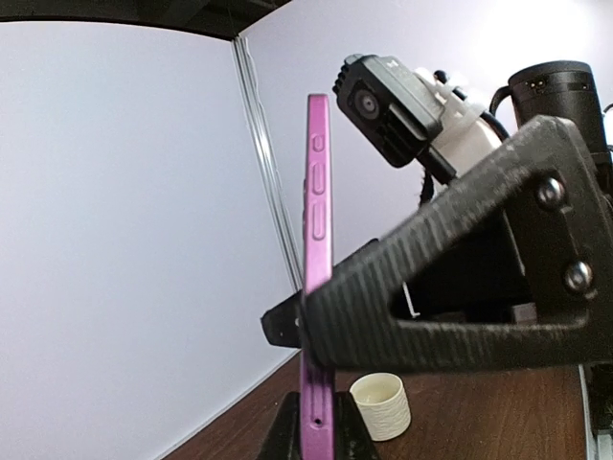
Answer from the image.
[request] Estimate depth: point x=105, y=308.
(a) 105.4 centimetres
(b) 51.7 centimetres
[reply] b
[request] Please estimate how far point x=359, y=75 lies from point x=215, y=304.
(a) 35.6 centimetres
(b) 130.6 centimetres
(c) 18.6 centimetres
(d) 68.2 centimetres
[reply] d
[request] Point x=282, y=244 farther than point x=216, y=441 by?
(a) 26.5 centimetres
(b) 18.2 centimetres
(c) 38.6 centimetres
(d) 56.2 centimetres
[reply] c
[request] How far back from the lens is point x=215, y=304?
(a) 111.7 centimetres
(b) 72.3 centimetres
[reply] b
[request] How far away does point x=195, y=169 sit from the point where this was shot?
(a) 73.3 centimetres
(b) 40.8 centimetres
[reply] a
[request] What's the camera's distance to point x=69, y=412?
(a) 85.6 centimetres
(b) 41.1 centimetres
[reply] b
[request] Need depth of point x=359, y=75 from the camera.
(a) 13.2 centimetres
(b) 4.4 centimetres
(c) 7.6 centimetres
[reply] a
